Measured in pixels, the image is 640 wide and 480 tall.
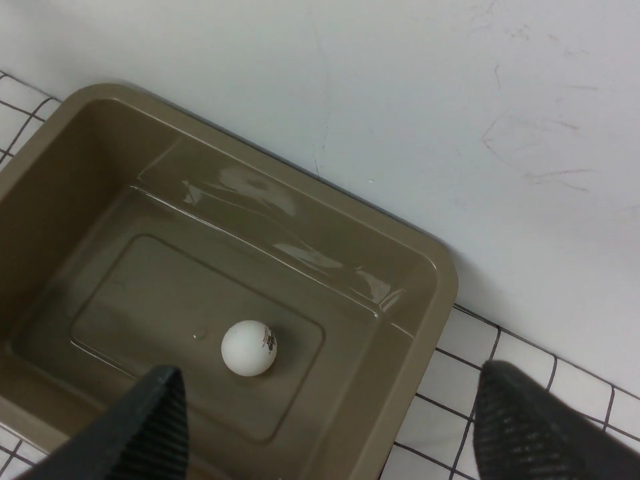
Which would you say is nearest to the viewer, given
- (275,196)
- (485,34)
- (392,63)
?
(485,34)

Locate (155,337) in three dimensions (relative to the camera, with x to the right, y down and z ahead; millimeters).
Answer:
(-126, 75, 463)

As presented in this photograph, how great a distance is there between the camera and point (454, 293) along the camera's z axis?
0.41 metres

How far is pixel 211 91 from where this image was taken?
410 millimetres

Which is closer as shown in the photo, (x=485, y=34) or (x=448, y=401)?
(x=485, y=34)

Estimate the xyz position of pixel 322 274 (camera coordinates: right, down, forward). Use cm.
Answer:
(0.2, 2.8, 49.5)

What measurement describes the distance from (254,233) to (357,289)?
3.78 inches

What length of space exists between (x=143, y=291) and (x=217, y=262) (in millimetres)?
62

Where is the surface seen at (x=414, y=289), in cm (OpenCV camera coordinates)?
(6.8, 3.6, 43.8)

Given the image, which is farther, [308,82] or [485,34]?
[308,82]

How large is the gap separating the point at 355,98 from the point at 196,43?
107 millimetres

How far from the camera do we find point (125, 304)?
1.545 ft

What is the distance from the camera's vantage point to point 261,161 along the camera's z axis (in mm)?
430

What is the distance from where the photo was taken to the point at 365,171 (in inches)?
15.82

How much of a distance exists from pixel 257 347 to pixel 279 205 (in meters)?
0.11

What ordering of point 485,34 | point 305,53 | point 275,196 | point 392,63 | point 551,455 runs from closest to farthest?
point 551,455 → point 485,34 → point 392,63 → point 305,53 → point 275,196

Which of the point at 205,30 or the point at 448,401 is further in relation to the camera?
the point at 448,401

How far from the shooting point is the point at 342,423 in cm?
42.8

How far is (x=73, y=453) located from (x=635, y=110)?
0.850 ft

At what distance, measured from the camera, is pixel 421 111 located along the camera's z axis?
327 millimetres

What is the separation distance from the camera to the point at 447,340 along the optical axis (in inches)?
19.15

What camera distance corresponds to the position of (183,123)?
433mm

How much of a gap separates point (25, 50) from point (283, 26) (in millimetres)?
281
